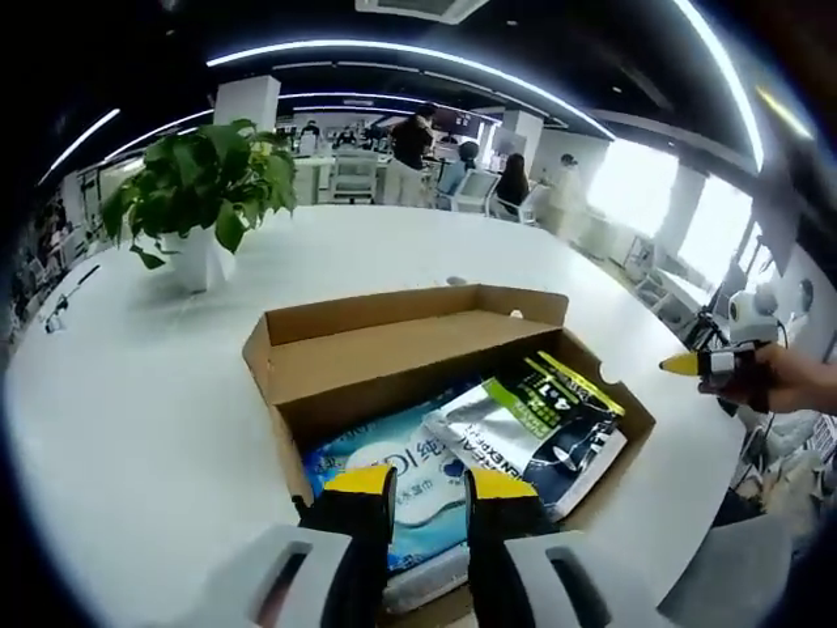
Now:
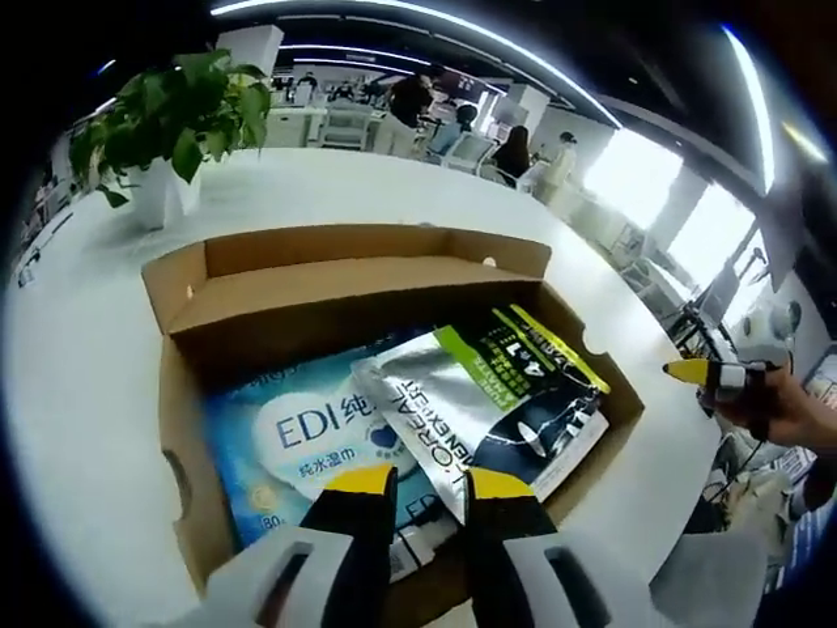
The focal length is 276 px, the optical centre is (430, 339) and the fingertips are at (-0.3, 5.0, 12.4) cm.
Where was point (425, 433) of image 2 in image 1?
[485, 463]
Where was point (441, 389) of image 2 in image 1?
[493, 428]
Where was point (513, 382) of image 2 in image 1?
[547, 417]
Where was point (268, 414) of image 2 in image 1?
[358, 460]
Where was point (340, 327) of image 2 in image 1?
[408, 388]
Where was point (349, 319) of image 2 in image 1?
[415, 381]
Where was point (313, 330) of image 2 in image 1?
[387, 392]
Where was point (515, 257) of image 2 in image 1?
[538, 308]
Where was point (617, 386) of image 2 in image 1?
[631, 408]
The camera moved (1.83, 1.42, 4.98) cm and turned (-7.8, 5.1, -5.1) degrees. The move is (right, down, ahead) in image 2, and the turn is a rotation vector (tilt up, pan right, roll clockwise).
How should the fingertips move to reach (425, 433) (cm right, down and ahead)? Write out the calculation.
Same point in image 1: (485, 463)
Lens distortion: too large to triangulate
Depth ~ 13.8 cm
Right of the camera ~ -0.3 cm
Down from the camera ~ 4.9 cm
From the fingertips = (right, down, depth) - fingertips = (-0.3, 4.9, 13.8) - (-0.3, 5.0, 12.4) = (0.0, -0.1, 1.4) cm
If I closed now, would that point be between the fingertips? maybe
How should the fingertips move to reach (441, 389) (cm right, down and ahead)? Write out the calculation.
Same point in image 1: (493, 428)
Lens distortion: too large to triangulate
Depth ~ 15.9 cm
Right of the camera = (x - centre x) * depth / focal length = (441 - 430) * 15.9 / 276 = 0.6 cm
Down from the camera = (y - centre y) * depth / focal length = (389 - 339) * 15.9 / 276 = 2.9 cm
From the fingertips = (right, down, depth) - fingertips = (0.6, 2.9, 15.9) - (-0.3, 5.0, 12.4) = (0.9, -2.1, 3.5) cm
If I closed now, would that point be between the fingertips? no
